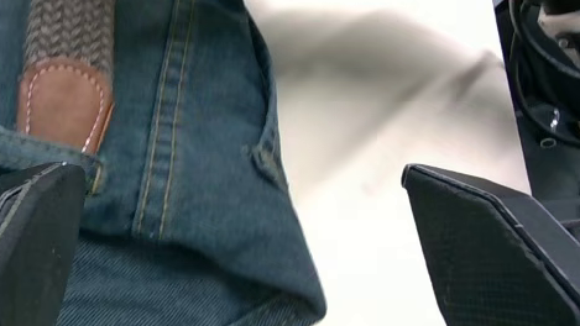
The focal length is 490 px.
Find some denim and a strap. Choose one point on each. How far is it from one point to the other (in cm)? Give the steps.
Denim: pixel (192, 283), depth ≈ 18.7 cm
Strap: pixel (66, 104), depth ≈ 19.3 cm
Offset across the image ≈ 8.6 cm
Depth offset = 19.3 - 18.7 = 0.6 cm
Straight-line distance = √(offset across the image² + depth offset²) = √(8.6² + 0.6²) = 8.6 cm
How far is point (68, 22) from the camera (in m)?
0.21
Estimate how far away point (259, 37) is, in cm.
25.7
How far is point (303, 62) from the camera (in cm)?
28.6
